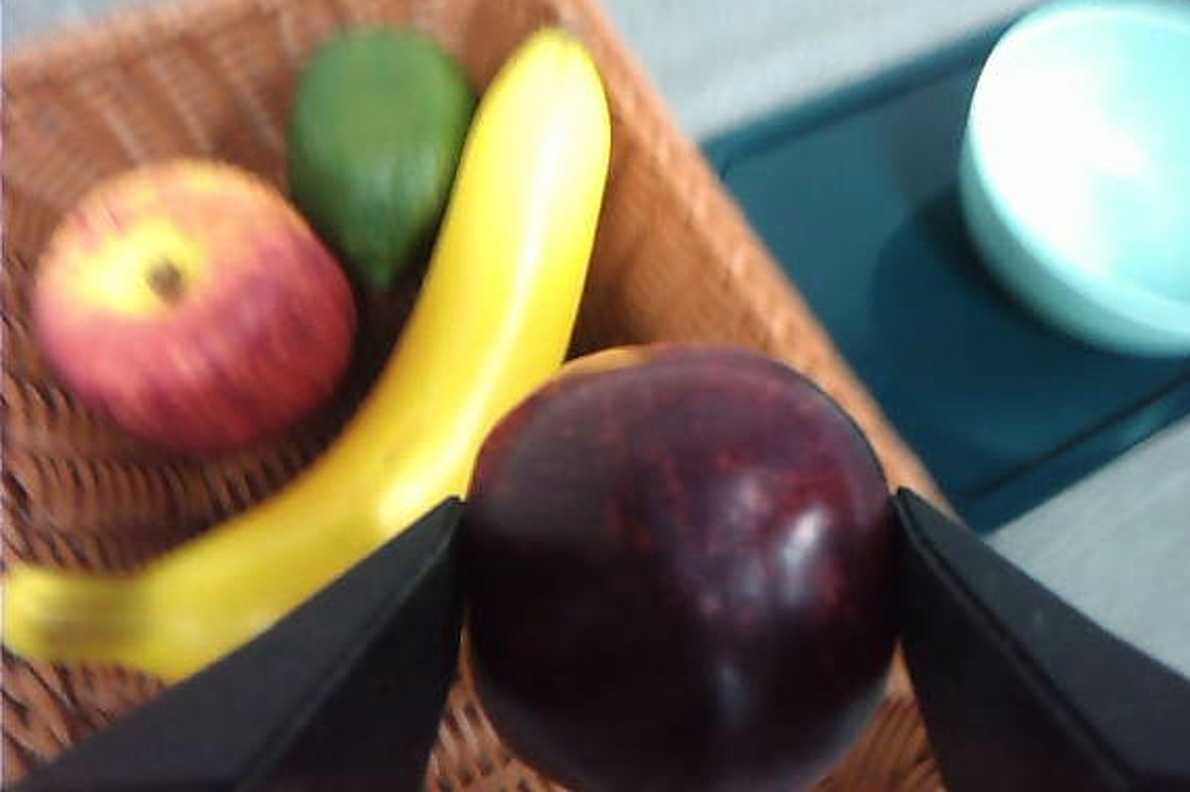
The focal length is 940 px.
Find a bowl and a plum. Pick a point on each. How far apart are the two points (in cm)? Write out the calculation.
Bowl: at (1147, 167), depth ~ 35.0 cm
Plum: at (682, 620), depth ~ 9.4 cm
Difference in the image plane ~ 18.8 cm
Depth difference = 35.0 - 9.4 = 25.6 cm
Straight-line distance = sqrt(difference in the image plane**2 + depth difference**2) = sqrt(18.8**2 + 25.6**2) = 31.8 cm
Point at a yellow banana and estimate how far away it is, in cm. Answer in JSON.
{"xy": [488, 328], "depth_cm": 24.7}
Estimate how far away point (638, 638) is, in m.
0.095
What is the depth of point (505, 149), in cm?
26.3
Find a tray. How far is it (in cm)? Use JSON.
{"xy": [1011, 411], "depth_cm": 30.6}
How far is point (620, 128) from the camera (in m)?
0.279
